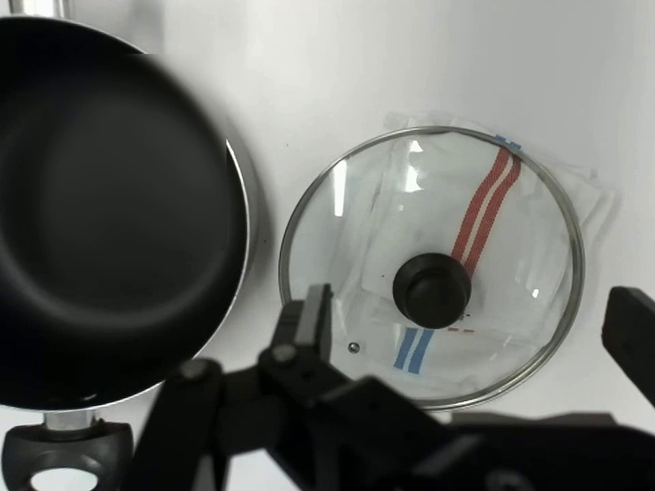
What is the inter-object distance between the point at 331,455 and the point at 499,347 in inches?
14.74

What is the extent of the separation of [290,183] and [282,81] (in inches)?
3.24

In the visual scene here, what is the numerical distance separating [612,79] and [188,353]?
400mm

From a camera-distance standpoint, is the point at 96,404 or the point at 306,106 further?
the point at 306,106

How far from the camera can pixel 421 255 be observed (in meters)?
0.399

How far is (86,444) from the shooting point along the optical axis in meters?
0.349

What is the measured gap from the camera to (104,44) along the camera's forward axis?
1.096 feet

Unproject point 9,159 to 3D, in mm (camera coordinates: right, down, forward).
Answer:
(-249, -68, 419)

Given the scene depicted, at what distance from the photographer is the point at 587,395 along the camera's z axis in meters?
0.451

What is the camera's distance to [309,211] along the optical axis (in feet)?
1.396

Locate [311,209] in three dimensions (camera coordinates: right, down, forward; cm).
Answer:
(-1.3, -3.1, 42.5)

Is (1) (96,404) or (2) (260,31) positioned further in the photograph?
(2) (260,31)

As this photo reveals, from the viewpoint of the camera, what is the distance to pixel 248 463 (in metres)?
0.480

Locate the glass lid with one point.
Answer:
(426, 228)

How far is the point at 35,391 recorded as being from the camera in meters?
0.367

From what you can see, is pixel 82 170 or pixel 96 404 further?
pixel 82 170

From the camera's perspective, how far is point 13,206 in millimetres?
428

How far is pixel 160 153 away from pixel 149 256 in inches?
3.40
